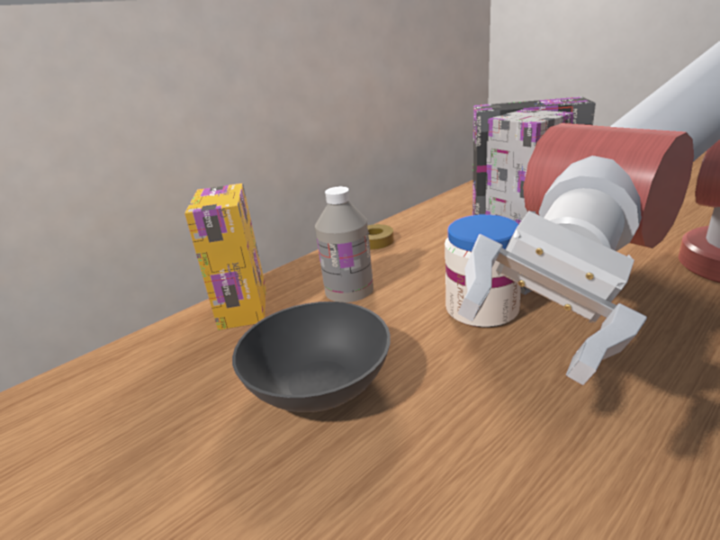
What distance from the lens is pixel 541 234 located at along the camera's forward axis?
1.023ft

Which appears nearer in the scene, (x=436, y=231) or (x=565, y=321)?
(x=565, y=321)

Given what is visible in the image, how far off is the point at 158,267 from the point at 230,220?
1.345ft

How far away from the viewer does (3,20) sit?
0.633 metres

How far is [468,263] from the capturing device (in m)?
0.313

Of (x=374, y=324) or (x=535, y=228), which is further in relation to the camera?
(x=374, y=324)

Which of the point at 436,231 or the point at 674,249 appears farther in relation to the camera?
the point at 436,231

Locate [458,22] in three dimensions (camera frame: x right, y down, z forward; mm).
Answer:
(267, -672, 1257)

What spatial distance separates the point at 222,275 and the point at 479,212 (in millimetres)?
366

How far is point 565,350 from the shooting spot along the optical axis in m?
0.496

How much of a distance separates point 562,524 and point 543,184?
0.270m

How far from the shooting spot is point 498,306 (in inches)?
20.77

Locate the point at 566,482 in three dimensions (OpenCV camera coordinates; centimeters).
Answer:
(15.9, 16.4, 35.7)

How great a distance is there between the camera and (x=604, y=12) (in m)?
2.226

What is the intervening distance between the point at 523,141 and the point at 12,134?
70.7cm

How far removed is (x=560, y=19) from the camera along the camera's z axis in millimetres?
2332

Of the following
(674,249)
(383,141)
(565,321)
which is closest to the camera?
(565,321)

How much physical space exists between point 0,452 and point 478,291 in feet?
1.563

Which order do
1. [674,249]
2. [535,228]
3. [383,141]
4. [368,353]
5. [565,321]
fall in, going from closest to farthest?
[535,228]
[368,353]
[565,321]
[674,249]
[383,141]

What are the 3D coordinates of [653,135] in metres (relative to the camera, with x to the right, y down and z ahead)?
(0.230, -0.105, 0.363)

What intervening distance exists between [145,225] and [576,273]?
0.756m

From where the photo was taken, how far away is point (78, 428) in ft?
1.520

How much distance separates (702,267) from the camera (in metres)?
0.590
